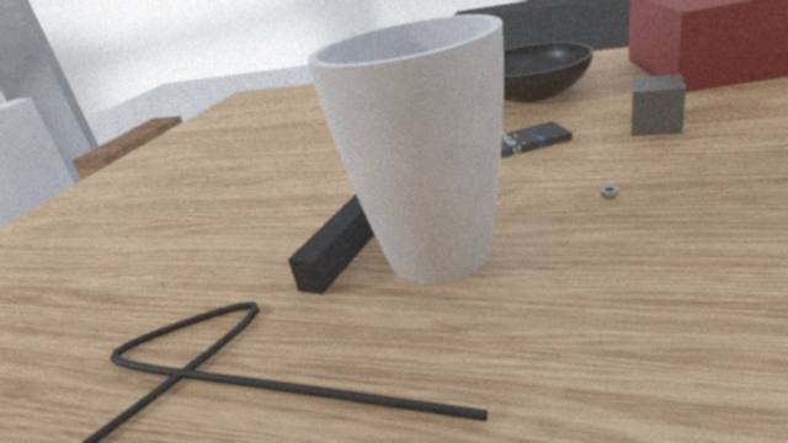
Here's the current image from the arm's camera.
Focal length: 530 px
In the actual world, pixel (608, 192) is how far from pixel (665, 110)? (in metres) 0.114 m
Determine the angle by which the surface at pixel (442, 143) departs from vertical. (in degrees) 7°
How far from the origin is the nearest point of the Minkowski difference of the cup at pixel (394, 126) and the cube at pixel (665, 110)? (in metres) 0.167 m
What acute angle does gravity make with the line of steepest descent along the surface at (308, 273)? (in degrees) 1°
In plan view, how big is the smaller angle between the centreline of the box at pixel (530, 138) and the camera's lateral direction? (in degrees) 11°
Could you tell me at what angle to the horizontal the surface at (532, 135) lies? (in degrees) 2°
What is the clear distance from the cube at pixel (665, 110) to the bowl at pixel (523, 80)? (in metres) 0.072 m
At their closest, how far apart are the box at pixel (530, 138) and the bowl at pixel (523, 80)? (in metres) 0.054 m
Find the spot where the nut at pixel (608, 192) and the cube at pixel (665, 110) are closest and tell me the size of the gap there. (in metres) 0.097 m
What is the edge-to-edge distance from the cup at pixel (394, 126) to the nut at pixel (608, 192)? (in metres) 0.082 m
